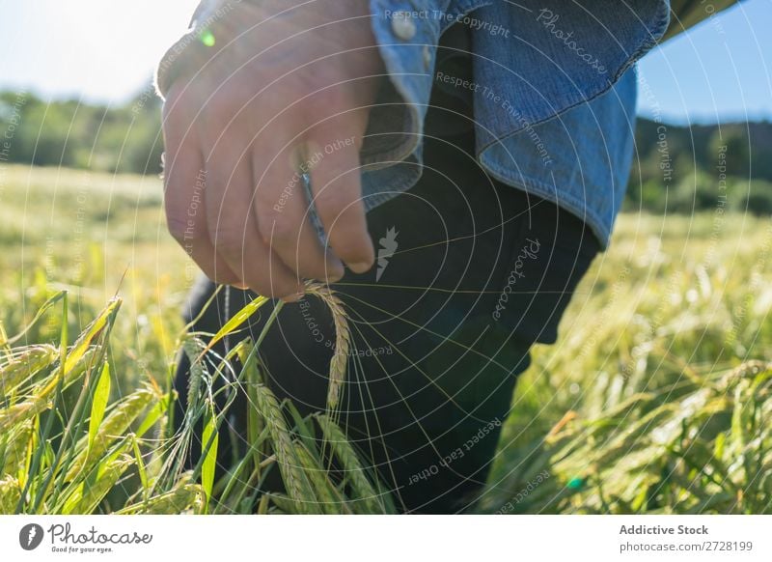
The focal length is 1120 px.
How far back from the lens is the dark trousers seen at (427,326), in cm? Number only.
64
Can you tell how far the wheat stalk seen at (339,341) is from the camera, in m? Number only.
0.56
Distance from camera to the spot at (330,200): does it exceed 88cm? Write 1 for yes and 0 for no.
0
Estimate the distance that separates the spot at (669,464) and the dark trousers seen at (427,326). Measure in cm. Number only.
19
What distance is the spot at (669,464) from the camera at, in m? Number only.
0.70
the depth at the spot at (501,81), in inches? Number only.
23
